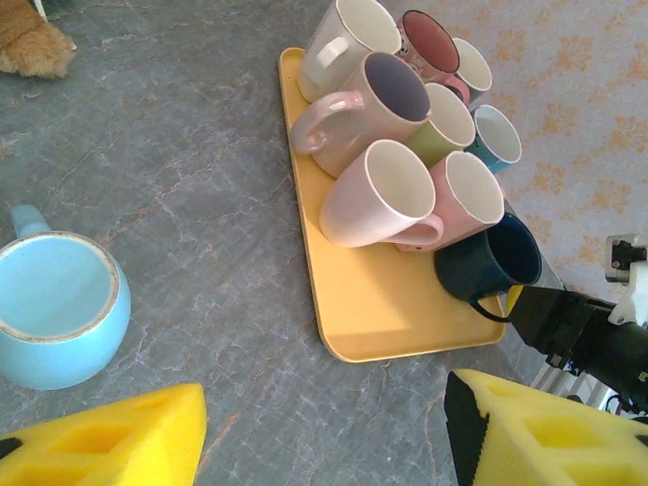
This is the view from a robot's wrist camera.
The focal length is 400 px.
- what depth is the spot at pixel (461,422) at
- Around 3.3in.
- Measure how far the spot at pixel (55,352) and the spot at pixel (182,90) are from each other.
- Looks like 11.8in.
- If you measured from the camera, would the spot at pixel (419,238) or the spot at pixel (630,231) be closer?
- Pretty sure it's the spot at pixel (419,238).
